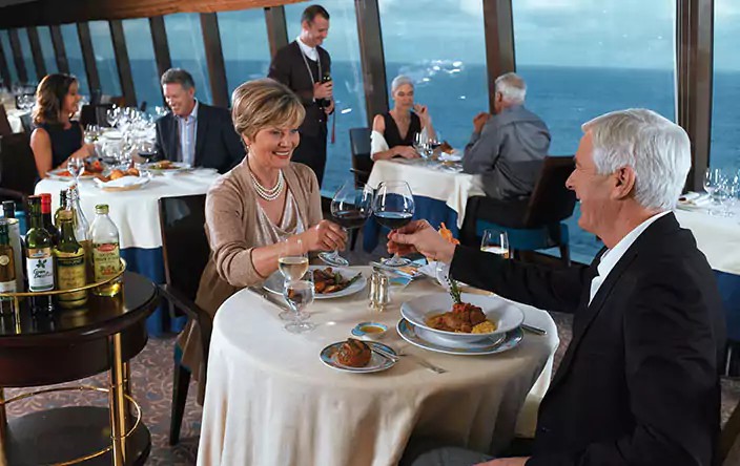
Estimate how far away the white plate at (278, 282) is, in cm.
233.0
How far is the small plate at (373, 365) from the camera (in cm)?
180.1
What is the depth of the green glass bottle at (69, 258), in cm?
212.7
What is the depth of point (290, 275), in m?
1.977
